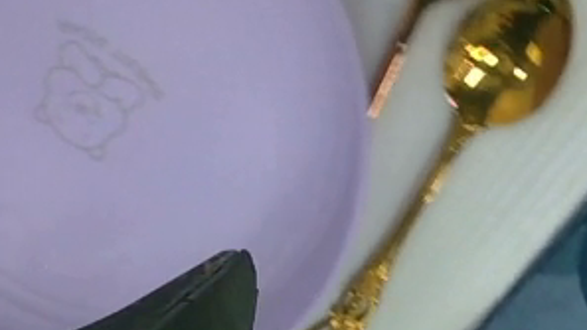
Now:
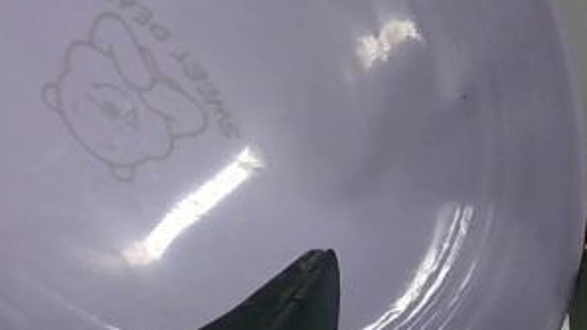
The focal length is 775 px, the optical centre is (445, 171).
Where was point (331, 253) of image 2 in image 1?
moved
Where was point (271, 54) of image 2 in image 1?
[167, 33]
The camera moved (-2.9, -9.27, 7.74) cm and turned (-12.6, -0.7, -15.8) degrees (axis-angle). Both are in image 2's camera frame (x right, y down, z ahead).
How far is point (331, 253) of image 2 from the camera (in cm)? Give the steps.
In image 1: it moved, so can't triangulate
Estimated depth ≈ 14.5 cm
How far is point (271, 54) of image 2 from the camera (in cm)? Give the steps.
In image 1: (167, 33)
Lens distortion: small
Without the rotation = (167, 33) rotated by (12.6, 0.7, 15.8) degrees = (232, -227)
Parallax in y = -227 - 54 = -281 px
Pixels from centre = -227 - 171 = -398 px
Depth = (focal length * move down - pixels from centre * move ahead) / parallax = (775 * (-9.27) - (-398) * 7.74) / (-281) = (-7184.25 - (-3080.52)) / (-281) = -4103.73 / (-281) = 14.6 cm
